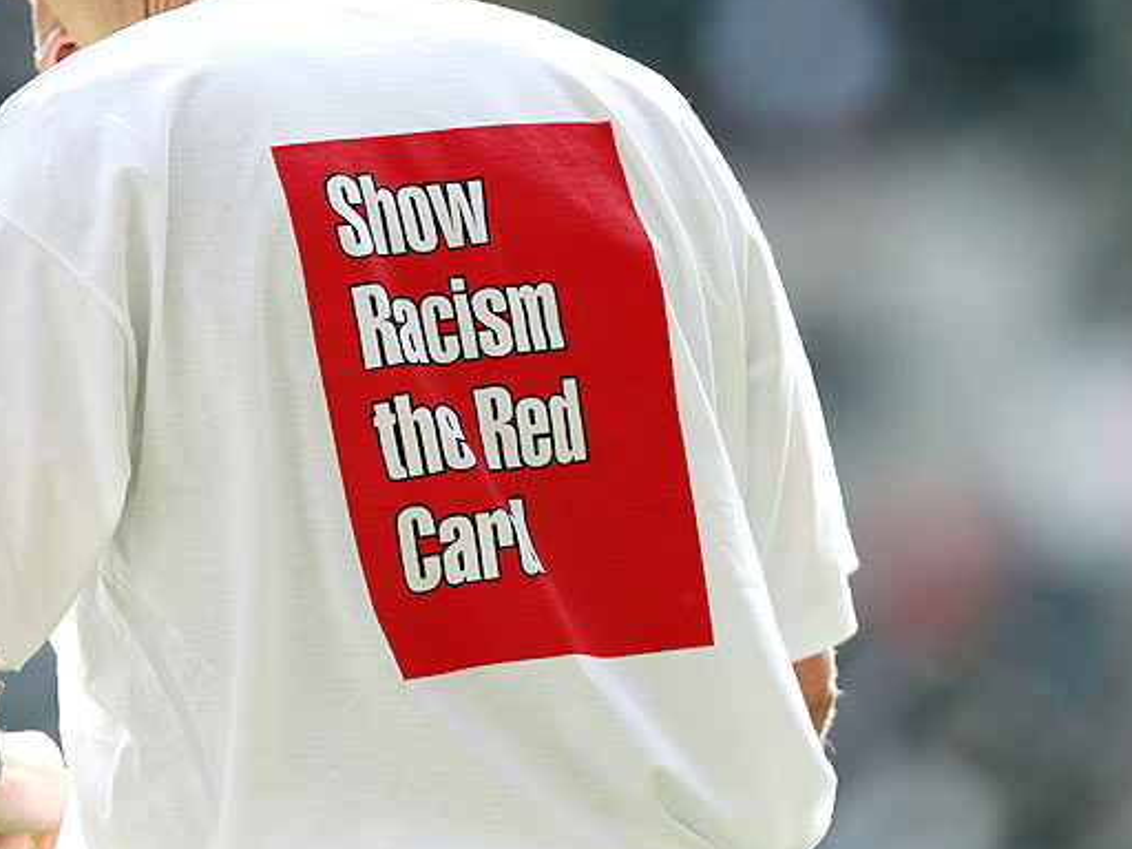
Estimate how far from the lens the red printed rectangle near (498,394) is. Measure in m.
1.67

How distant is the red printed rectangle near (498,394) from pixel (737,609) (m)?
0.21

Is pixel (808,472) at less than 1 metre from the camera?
no

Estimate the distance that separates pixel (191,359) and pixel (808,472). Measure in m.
0.48

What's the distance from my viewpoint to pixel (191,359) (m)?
1.60

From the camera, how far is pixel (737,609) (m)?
1.74

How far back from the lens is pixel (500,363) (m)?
1.67

